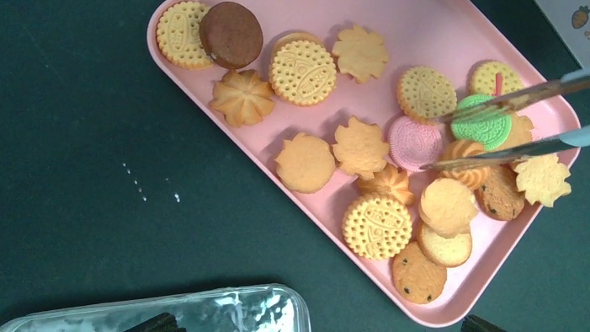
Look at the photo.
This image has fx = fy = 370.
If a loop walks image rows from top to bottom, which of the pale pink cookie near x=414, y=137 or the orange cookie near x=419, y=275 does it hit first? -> the pale pink cookie
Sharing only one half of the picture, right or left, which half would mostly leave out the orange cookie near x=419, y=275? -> left
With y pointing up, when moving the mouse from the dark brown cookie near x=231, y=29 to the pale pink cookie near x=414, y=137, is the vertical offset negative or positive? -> negative
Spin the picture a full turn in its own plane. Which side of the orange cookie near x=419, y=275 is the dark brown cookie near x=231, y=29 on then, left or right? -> left
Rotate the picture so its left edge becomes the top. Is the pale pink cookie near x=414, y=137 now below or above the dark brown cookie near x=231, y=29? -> below
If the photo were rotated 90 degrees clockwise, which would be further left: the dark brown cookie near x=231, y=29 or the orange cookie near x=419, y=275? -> the orange cookie
